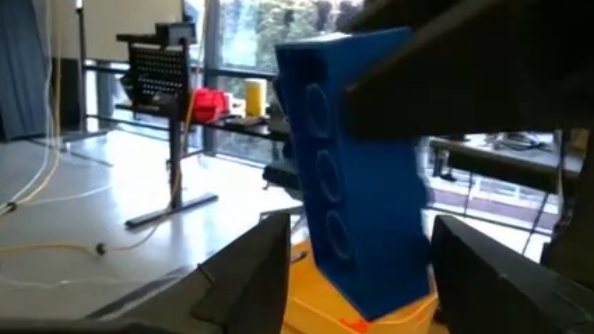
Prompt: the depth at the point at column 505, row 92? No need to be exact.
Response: 3 inches.

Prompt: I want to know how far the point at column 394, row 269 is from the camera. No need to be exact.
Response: Somewhere near 4 inches.

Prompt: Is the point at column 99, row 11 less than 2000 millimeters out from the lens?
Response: No

